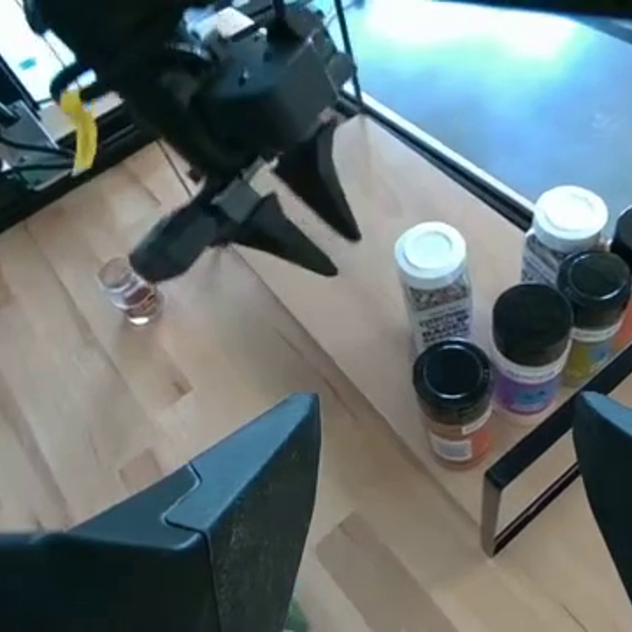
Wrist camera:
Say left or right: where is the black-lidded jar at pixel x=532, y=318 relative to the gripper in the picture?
right

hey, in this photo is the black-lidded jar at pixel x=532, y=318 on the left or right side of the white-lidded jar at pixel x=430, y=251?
right

